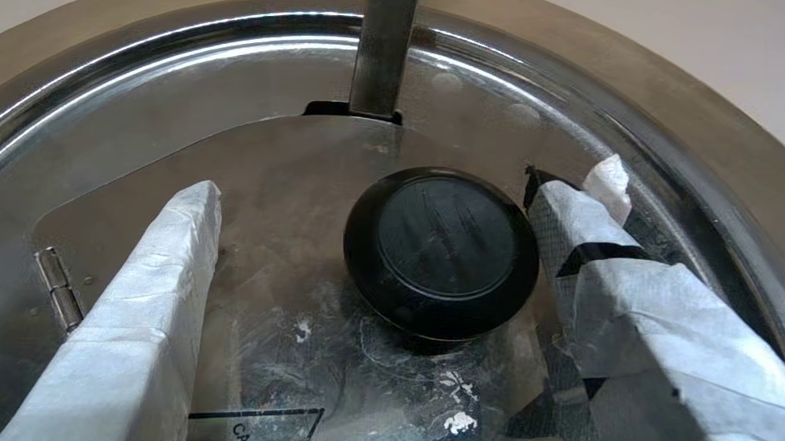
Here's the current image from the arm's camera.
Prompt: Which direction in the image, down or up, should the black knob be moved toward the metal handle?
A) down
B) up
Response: B

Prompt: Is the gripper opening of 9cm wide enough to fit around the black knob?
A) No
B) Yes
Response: B

